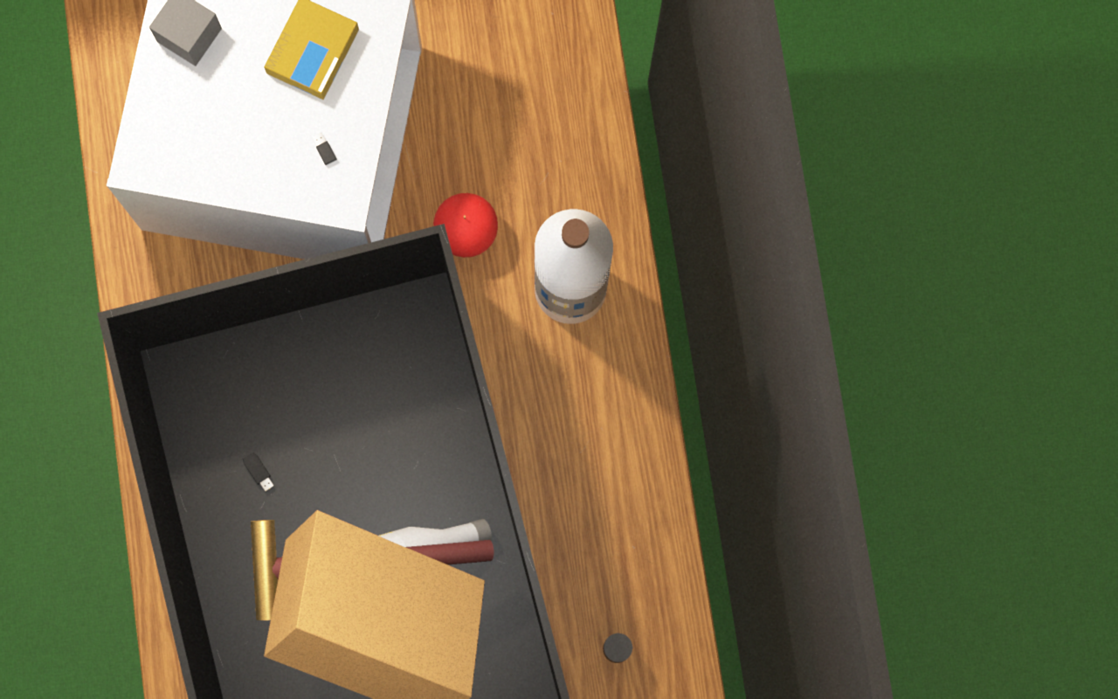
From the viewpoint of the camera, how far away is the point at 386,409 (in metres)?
2.69

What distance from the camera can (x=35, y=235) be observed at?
3617 mm

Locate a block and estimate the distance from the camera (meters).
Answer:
[185,29], 2.482 meters

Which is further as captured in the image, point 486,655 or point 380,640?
point 486,655

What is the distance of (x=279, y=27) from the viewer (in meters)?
2.54

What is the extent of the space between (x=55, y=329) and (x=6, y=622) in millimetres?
473

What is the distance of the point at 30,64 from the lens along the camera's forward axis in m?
3.67

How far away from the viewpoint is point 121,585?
3.52 metres

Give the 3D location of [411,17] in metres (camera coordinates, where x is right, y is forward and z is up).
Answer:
(-0.174, 2.629, 0.392)

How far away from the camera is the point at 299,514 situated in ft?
8.75

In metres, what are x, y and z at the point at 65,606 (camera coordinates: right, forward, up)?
(-0.780, 3.516, -0.406)

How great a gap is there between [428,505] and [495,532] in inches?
3.43

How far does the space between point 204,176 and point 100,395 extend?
114.9 centimetres

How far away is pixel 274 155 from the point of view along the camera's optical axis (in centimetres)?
251.4

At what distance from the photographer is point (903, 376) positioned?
3594 millimetres

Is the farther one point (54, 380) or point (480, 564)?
point (54, 380)

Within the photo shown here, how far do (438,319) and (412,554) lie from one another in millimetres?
366

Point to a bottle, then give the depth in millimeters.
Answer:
[572, 266], 2455 millimeters
